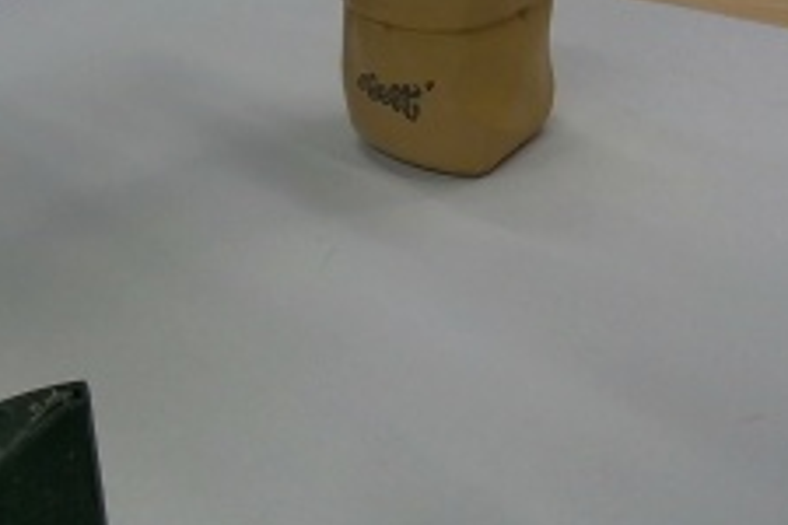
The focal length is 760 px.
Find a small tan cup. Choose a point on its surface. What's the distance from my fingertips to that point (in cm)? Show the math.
Where the fingertips would meet: at (462, 400), depth ≈ 11.2 cm
Small tan cup: at (446, 57), depth ≈ 26.3 cm
Ahead = object depth - fingertip depth = 26.3 - 11.2 = 15.1 cm
Right of the fingertips ≈ 0.7 cm
Down from the fingertips ≈ -11.0 cm
Distance = √(ahead² + right² + down²) = √(15.1² + 0.7² + (-11.0)²) = 18.7 cm
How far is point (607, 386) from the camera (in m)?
0.21
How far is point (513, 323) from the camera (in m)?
0.23
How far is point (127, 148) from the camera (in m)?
0.35
